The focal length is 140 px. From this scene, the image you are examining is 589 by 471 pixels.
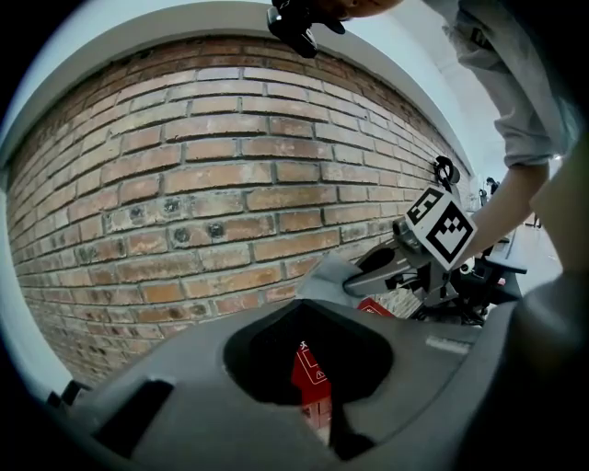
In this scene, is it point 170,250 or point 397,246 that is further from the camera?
point 170,250

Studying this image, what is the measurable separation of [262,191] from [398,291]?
74.7 cm

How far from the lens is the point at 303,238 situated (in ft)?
1.136

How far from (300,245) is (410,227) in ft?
0.798

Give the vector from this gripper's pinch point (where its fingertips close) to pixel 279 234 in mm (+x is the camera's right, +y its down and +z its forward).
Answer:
(-49, -52, 212)

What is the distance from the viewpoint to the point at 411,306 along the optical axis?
69.8 centimetres

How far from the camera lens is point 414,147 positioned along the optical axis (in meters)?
0.508

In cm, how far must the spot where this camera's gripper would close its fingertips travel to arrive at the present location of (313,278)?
10.1

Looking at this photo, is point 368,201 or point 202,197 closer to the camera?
point 202,197

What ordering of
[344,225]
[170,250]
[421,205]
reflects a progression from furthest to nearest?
[344,225], [170,250], [421,205]

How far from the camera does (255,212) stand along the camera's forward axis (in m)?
0.296

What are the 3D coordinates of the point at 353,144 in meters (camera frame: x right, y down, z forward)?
(0.176, -0.274, 0.368)

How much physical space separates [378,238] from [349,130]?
37.7 cm

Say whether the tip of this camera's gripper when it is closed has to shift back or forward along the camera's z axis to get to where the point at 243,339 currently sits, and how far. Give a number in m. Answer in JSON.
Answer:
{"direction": "back", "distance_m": 0.058}

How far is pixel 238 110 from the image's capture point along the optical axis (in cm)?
24.5

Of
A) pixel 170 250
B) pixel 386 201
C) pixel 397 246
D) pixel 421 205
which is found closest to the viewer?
pixel 421 205

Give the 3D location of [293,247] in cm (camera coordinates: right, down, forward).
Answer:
(-0.9, 3.5, 33.9)

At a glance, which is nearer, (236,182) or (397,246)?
(397,246)

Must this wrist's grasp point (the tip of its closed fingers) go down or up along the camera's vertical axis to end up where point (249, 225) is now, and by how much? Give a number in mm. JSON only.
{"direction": "up", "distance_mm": 71}

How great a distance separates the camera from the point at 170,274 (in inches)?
9.48

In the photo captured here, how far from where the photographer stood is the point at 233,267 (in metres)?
0.292

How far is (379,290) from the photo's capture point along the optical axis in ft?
0.545

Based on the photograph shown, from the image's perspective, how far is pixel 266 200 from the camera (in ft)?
0.987

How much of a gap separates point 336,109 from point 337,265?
453 millimetres

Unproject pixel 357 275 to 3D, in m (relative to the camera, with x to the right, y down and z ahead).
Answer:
(0.094, 0.065, 0.200)

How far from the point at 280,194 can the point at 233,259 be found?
7.16 inches

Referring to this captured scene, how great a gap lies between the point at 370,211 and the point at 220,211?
1.413 feet
